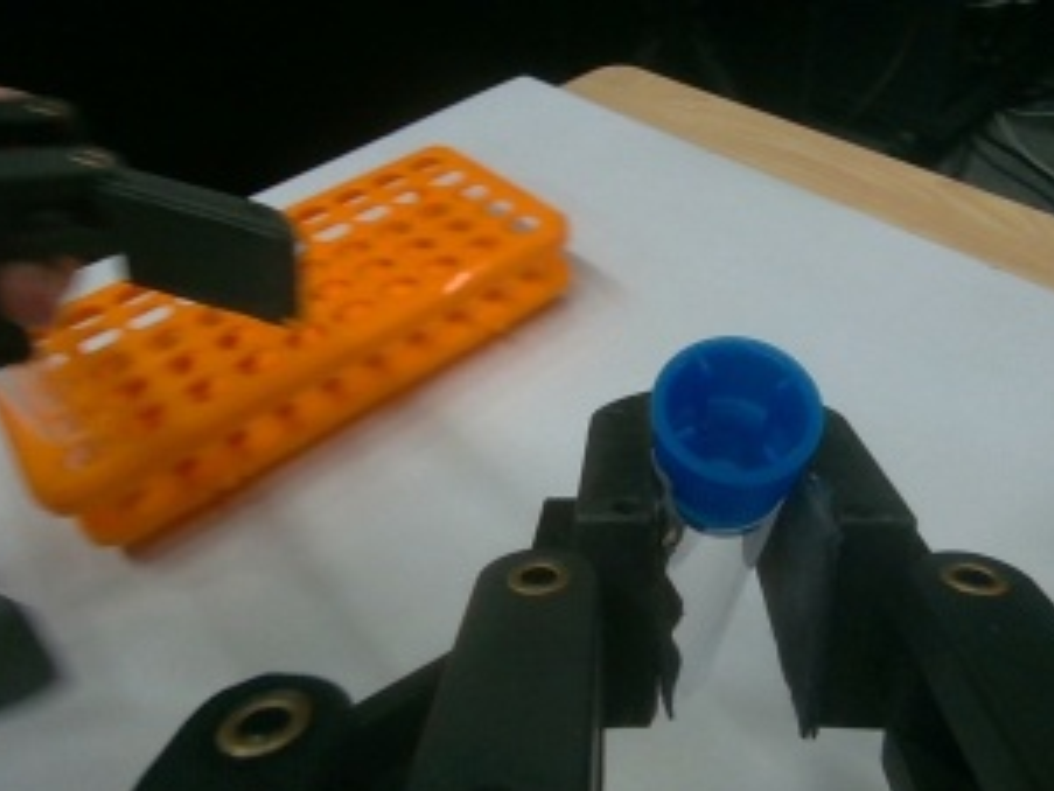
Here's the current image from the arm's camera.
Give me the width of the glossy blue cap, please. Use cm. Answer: Around 1.8 centimetres
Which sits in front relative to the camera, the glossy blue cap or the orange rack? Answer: The glossy blue cap
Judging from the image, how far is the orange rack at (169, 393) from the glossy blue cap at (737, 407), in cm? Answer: Around 28.8 centimetres
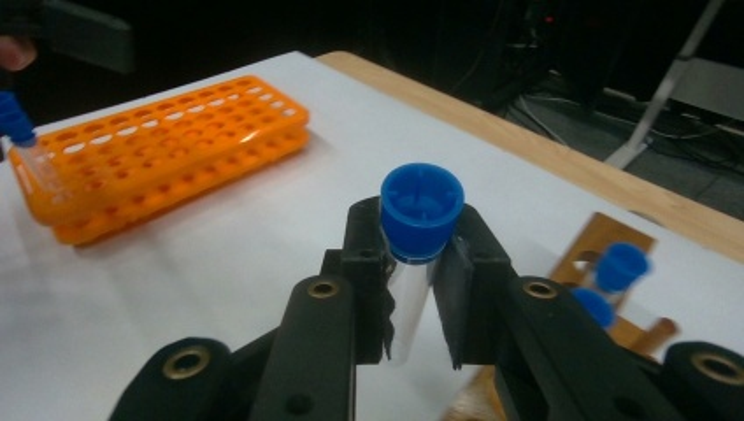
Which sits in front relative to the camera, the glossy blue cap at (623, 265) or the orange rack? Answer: The glossy blue cap
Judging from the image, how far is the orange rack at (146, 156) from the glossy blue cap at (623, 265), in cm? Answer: Around 35.0 centimetres
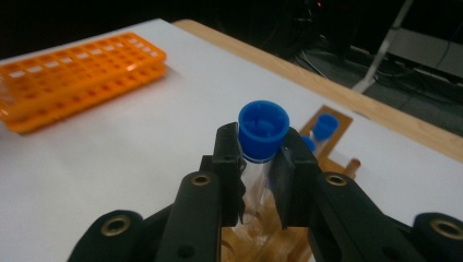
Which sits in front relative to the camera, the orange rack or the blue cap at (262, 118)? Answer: The blue cap
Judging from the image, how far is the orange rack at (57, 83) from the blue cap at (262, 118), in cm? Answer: Around 35.5 centimetres
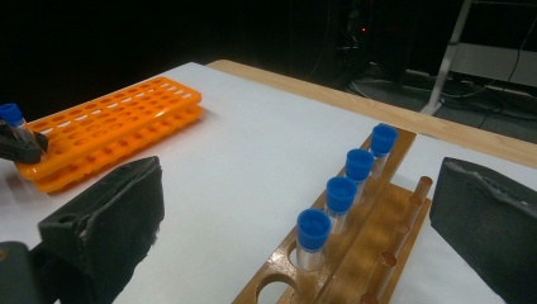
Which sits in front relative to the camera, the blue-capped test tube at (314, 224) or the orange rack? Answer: The blue-capped test tube
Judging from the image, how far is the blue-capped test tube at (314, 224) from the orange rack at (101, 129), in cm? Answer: Around 33.4 centimetres
